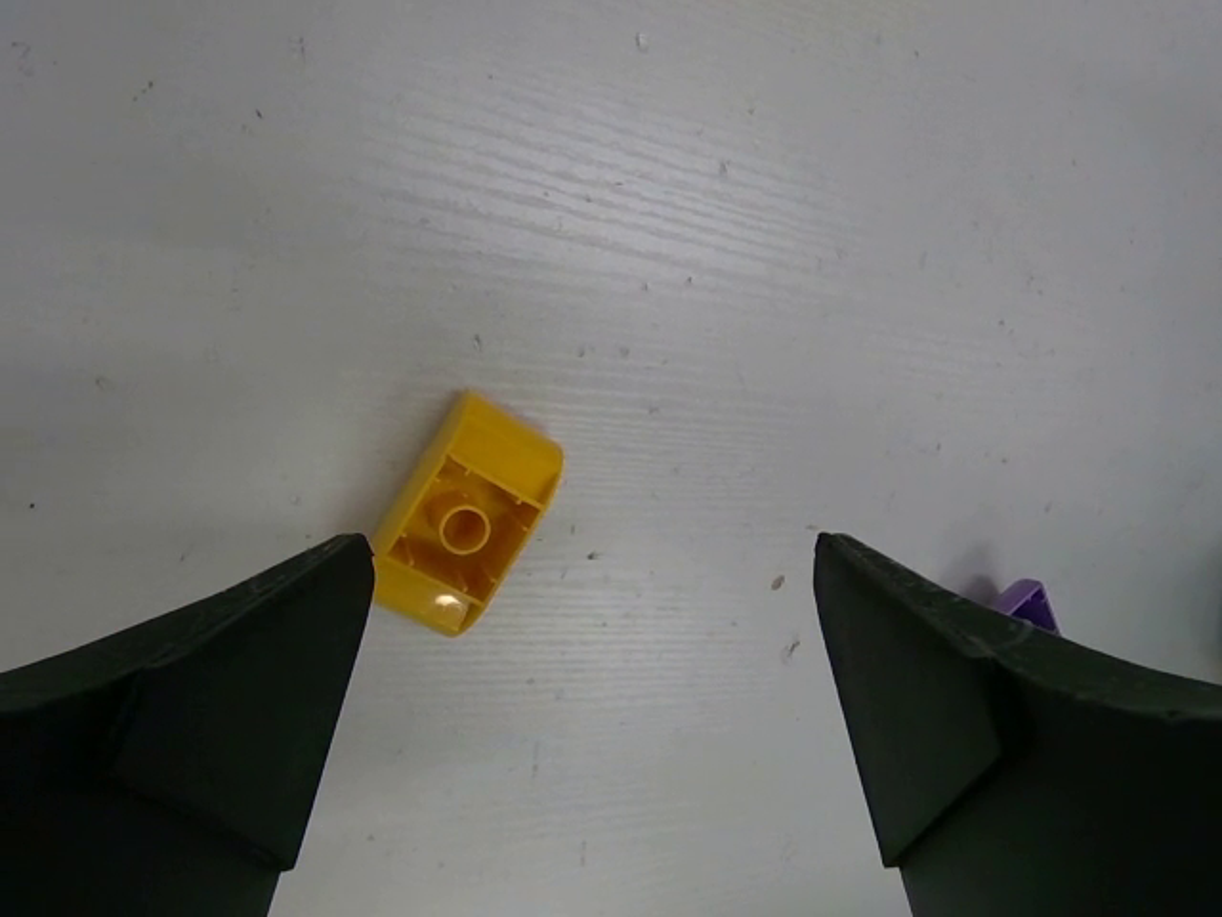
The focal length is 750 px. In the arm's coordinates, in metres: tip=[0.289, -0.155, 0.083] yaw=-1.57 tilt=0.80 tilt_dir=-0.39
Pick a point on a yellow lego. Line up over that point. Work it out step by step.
Yellow lego: pixel (451, 535)
Going straight down, the gripper lands at: (522, 500)
Error right in the image ≈ -0.018 m
Error up in the image ≈ -0.009 m
Image right, in the arm's axes = (cos(yaw), sin(yaw)) = (cos(-1.57), sin(-1.57)) = (0.001, -1.000)
Image up, in the arm's axes = (-sin(yaw), cos(yaw)) = (1.000, 0.001)
Move = error right · image right + error up · image up = -0.018 · (0.001, -1.000) + (-0.009) · (1.000, 0.001) = (-0.009, 0.018) m
Target = tip + move = (0.289, -0.155) + (-0.009, 0.018) = (0.280, -0.137) m
Distance to move = √((-0.009)² + 0.018²) = 0.02012 m
Lined up to begin with (within 0.02 m)? 0.02012 ≥ 0.02, so no
